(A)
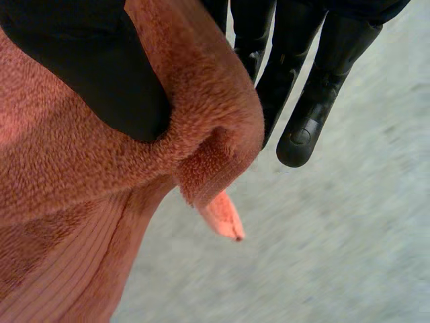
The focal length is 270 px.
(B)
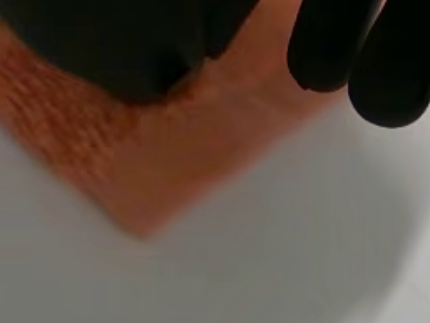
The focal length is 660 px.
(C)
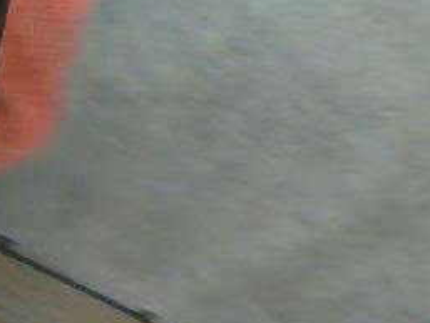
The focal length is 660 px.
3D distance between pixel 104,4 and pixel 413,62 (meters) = 0.333
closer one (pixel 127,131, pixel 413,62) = pixel 413,62
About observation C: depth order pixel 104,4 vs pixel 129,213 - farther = pixel 129,213
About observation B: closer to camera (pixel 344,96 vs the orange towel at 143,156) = orange towel at 143,156
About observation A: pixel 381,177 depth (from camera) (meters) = 0.334
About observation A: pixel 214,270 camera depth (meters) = 0.385
